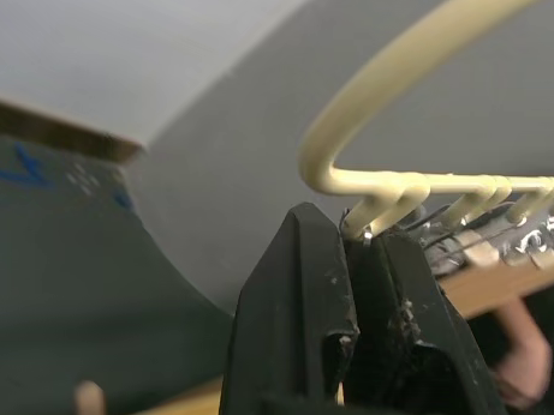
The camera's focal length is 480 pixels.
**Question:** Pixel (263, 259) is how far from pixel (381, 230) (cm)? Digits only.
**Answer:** 2.1

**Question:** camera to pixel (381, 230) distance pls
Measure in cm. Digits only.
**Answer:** 8.1

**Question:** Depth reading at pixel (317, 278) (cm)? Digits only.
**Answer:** 6.9

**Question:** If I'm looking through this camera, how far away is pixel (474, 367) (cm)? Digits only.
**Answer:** 6.3

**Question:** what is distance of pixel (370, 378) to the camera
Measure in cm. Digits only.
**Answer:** 6.8

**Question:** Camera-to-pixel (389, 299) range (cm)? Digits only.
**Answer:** 6.9

